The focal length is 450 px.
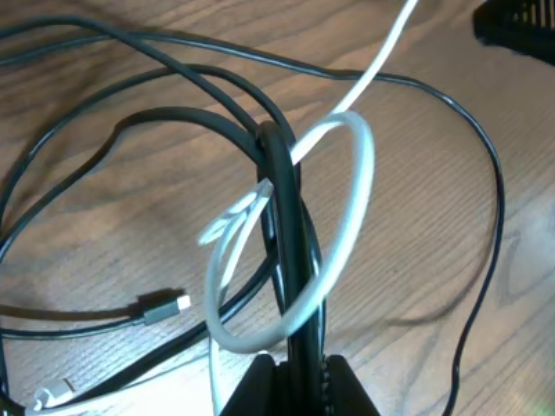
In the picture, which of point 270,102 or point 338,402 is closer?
point 338,402

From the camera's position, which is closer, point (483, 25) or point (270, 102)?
point (483, 25)

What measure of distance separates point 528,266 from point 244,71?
0.946 feet

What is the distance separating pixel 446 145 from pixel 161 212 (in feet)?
0.724

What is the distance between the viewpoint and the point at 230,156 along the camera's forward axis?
0.277 meters

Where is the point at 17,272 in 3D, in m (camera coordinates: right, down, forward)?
(-0.131, 0.033, 0.231)

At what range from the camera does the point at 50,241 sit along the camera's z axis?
238 millimetres

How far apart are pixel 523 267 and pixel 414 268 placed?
0.120 meters

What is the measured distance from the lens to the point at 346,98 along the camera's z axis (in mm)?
310

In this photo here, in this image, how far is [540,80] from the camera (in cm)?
39.1

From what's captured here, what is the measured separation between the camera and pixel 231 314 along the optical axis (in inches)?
10.55

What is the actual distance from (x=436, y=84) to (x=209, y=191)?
0.648ft

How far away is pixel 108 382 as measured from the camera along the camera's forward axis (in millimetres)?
244

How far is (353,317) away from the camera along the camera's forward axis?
1.002 ft

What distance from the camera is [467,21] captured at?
35.9 cm

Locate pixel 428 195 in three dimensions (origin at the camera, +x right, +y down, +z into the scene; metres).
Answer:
(0.115, -0.009, 0.336)

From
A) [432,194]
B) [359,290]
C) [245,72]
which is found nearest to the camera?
[245,72]

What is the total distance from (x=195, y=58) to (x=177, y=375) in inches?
7.31

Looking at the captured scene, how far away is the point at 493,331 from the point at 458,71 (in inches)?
8.38

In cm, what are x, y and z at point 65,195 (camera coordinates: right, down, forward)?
(-11.1, -0.6, 24.1)

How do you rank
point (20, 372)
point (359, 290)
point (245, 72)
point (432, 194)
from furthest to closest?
1. point (432, 194)
2. point (359, 290)
3. point (245, 72)
4. point (20, 372)

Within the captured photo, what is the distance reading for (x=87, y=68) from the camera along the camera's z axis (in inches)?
9.80

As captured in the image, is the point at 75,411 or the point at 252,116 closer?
the point at 75,411
